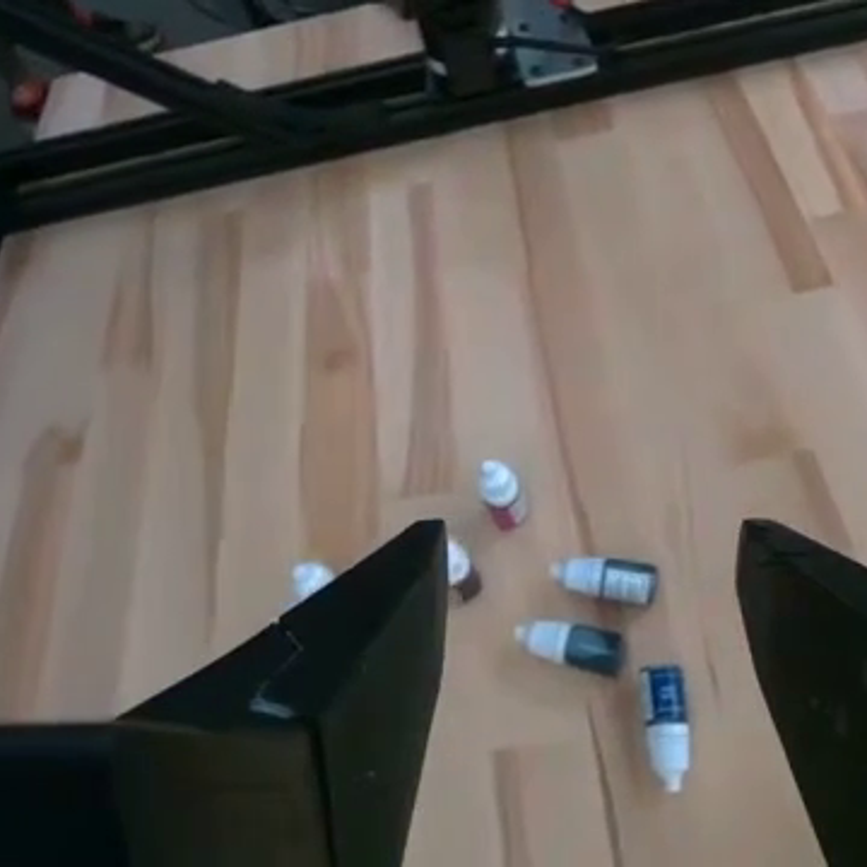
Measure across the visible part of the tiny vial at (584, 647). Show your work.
Actual span ~ 4.8 cm
Endpoints: (516, 630), (621, 657)
Span in the image = sqrt((621 - 516)**2 + (657 - 630)**2) = 108 px
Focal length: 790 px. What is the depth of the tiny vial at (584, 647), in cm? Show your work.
Distance = focal length * actual span / span in the image = 790 * 4.8 / 108 = 35.1 cm
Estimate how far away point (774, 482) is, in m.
0.380
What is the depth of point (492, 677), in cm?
35.2
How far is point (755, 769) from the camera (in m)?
0.317
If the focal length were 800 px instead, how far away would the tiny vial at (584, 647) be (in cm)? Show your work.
Distance = focal length * actual span / span in the image = 800 * 4.8 / 108 = 35.6 cm
